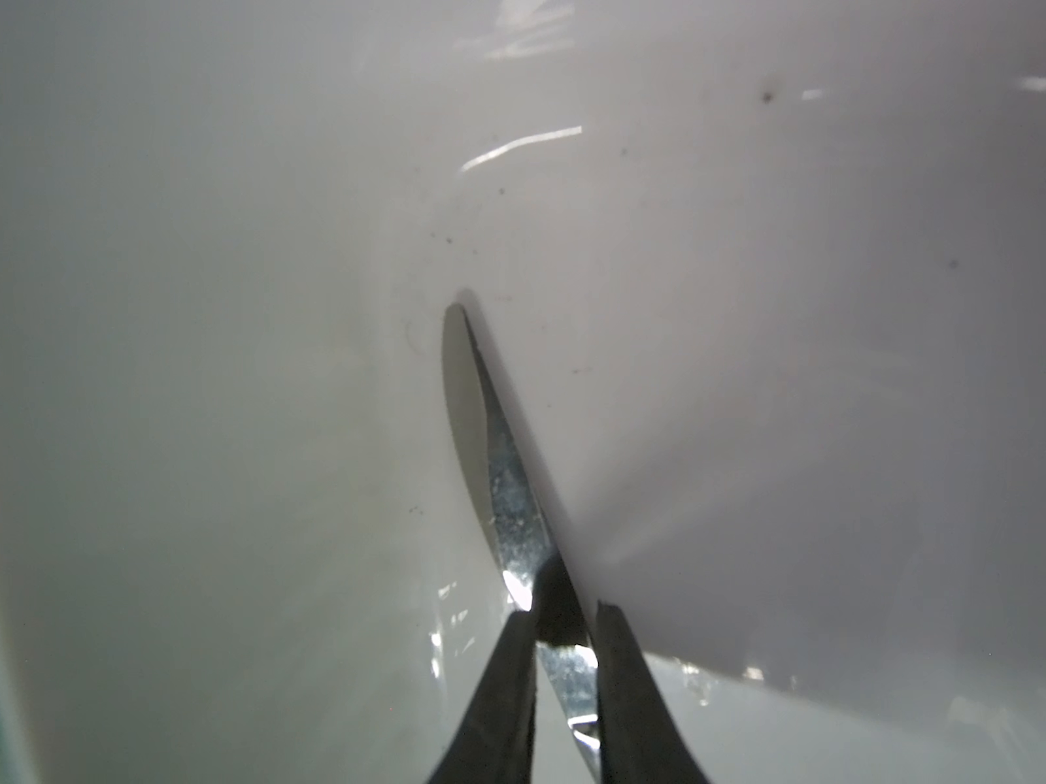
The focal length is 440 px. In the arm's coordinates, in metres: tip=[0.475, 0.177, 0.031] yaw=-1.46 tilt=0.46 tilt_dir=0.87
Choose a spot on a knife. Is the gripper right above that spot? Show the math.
Knife: at (504, 489)
Going straight down, the gripper lands at: (566, 607)
Error right in the image ≈ -0.014 m
Error up in the image ≈ 0.026 m
Image right, in the arm's axes = (cos(yaw), sin(yaw)) = (cos(-1.46), sin(-1.46)) = (0.111, -0.994)
Image up, in the arm's axes = (-sin(yaw), cos(yaw)) = (0.994, 0.111)
Move = error right * image right + error up * image up = -0.014 * (0.111, -0.994) + 0.026 * (0.994, 0.111) = (0.024, 0.017) m
New position = tip + move = (0.475, 0.177) + (0.024, 0.017) = (0.499, 0.194) m
Distance to move = sqrt(0.024^2 + 0.017^2) = 0.029 m
Lined up (within 0.02 m)? 0.029 >= 0.02, so no
